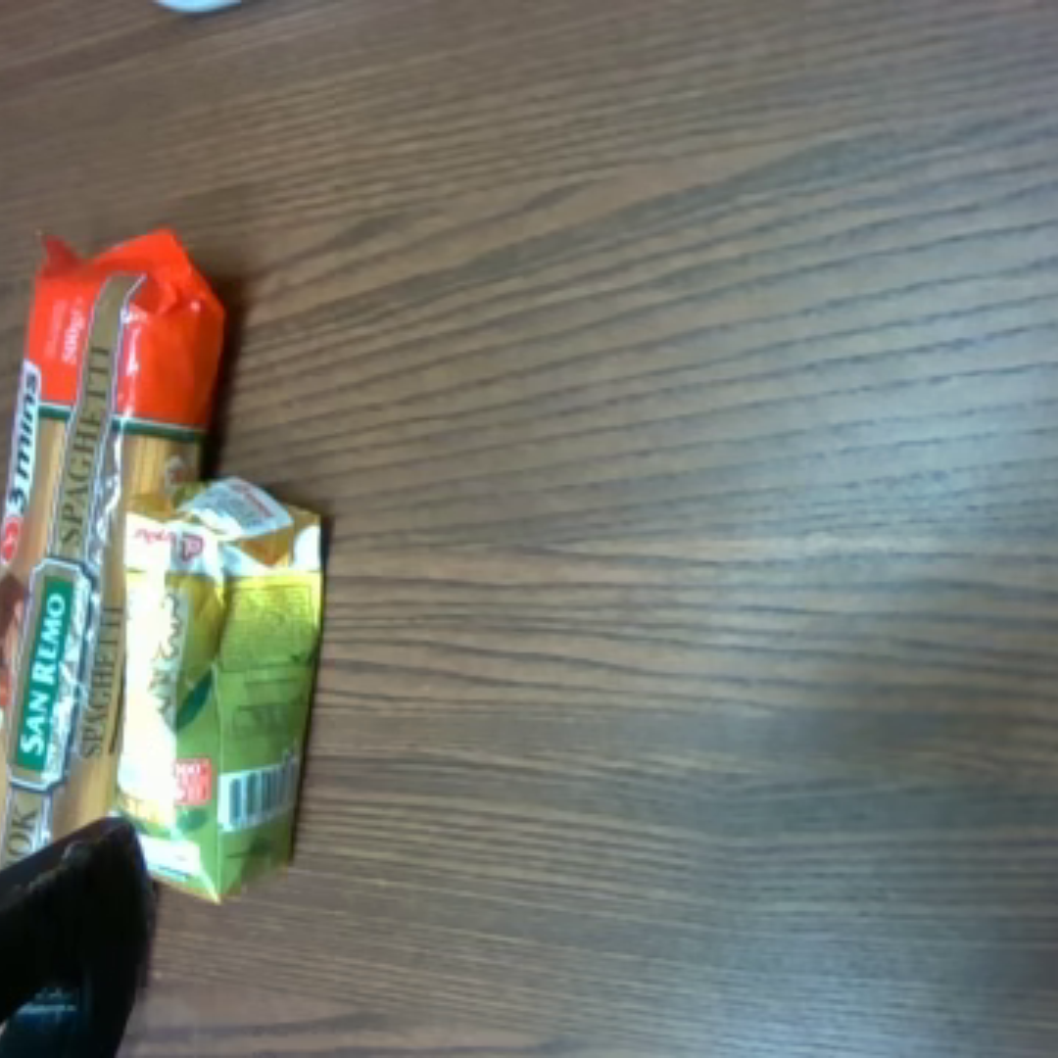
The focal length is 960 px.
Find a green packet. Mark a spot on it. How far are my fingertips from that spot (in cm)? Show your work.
Where the fingertips would meet: pixel (606, 874), depth ≈ 9.5 cm
Green packet: pixel (221, 548), depth ≈ 31.7 cm
Forward = object depth - fingertip depth = 31.7 - 9.5 = 22.2 cm
Right of the fingertips ≈ -12.8 cm
Down from the fingertips ≈ -2.7 cm
Distance = √(forward² + right² + down²) = √(22.2² + (-12.8)² + (-2.7)²) = 25.8 cm
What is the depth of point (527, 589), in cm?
31.8
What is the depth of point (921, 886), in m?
0.28
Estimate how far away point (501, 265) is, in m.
0.32
